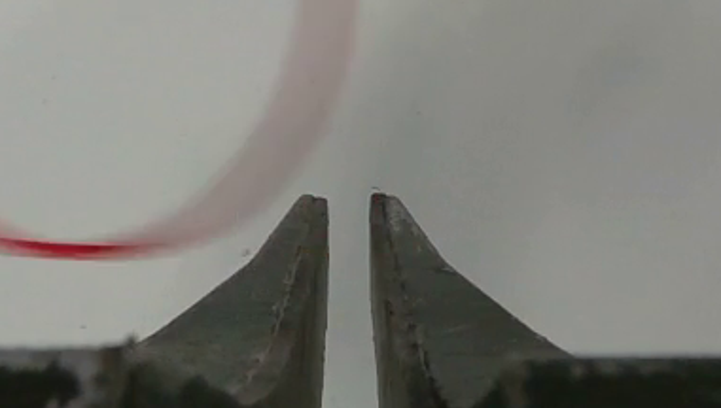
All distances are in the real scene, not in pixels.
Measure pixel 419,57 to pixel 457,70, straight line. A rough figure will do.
13 mm.
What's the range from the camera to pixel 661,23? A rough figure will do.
246 mm.
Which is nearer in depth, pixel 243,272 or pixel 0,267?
Pixel 243,272.
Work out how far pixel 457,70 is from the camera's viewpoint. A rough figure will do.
250 mm.
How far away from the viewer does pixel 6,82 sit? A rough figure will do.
269 mm.
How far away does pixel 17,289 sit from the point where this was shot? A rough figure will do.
248 mm.
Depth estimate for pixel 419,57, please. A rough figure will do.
253 mm.
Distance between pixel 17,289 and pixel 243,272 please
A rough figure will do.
168 mm.
